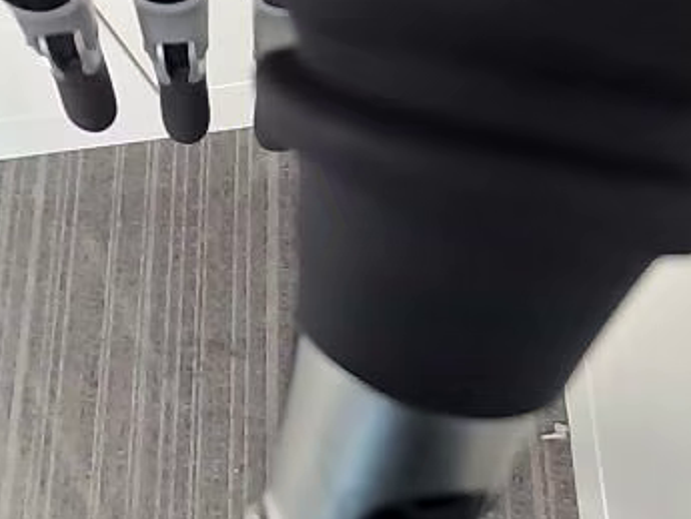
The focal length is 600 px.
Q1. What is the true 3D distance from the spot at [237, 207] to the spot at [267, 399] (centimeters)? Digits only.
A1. 23.3

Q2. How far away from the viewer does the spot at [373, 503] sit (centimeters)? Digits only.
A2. 8.0

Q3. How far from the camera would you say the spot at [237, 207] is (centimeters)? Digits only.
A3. 74.3

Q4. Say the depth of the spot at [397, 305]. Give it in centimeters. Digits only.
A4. 6.8

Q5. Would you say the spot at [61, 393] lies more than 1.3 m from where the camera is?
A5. No.

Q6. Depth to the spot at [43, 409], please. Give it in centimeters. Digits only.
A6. 71.5

